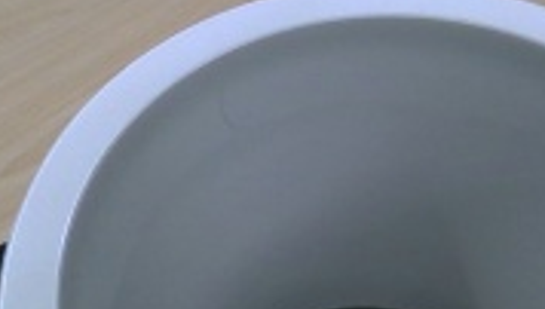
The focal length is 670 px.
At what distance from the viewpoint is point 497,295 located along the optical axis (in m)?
0.107

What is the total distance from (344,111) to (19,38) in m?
0.181

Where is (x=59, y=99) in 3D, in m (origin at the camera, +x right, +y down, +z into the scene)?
(-0.067, -0.017, 0.223)

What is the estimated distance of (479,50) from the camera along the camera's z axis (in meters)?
0.086

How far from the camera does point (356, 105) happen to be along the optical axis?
0.094m

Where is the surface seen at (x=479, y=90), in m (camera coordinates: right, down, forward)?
(0.028, -0.009, 0.089)

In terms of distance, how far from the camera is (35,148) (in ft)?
0.687

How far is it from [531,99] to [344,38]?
2.6 cm

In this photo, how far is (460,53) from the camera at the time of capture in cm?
8.7

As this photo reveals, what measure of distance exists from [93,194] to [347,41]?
3.7cm

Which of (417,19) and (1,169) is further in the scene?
(1,169)

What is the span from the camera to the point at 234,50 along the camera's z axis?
0.086m

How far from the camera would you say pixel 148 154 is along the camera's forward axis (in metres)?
0.085

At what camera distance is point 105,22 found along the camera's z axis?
0.809 ft

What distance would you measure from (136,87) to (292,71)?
0.020 m

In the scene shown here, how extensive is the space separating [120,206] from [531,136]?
0.180 feet

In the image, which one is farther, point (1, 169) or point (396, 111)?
point (1, 169)

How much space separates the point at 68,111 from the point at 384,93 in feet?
0.489

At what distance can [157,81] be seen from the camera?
8.4 cm

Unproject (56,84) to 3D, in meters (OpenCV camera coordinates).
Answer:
(-0.070, -0.022, 0.228)
